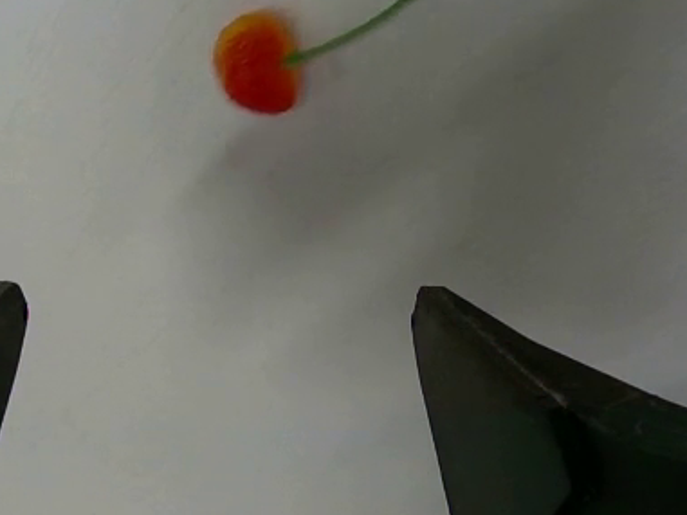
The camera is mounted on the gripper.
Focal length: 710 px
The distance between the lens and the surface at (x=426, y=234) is 21.1 cm.
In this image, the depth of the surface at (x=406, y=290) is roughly 22.5 cm.
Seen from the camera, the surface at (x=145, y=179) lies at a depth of 21.3 cm.
